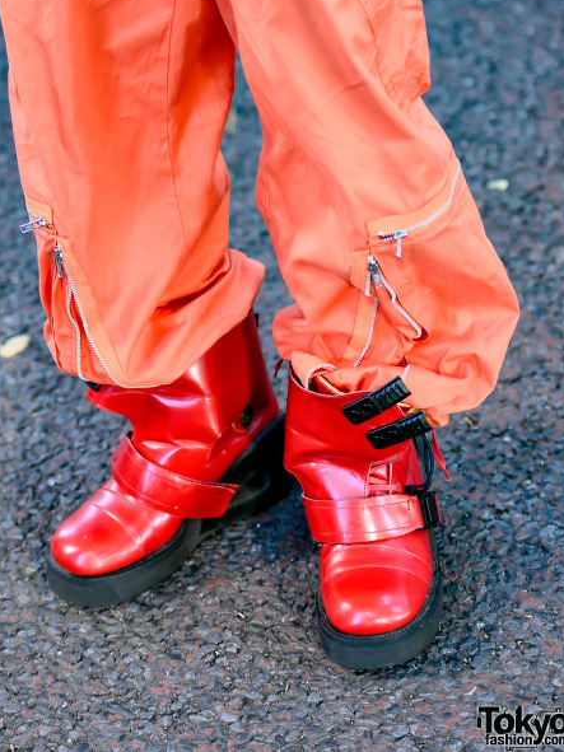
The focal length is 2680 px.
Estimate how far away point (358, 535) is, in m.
2.553
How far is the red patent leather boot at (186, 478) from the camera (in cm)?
264.2
